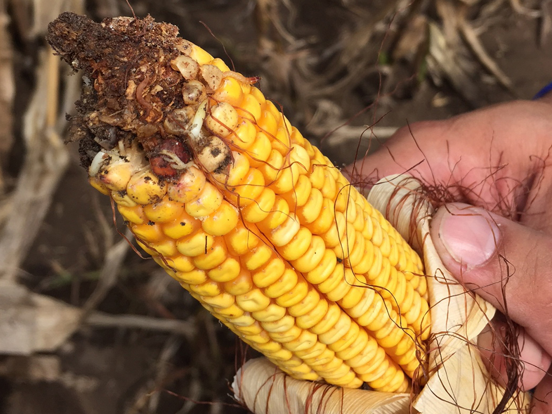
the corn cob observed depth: 17.5 centimeters
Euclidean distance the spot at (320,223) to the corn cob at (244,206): 2.7 centimeters
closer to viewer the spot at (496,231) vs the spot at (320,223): the spot at (320,223)
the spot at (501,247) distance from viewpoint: 24.6 centimeters
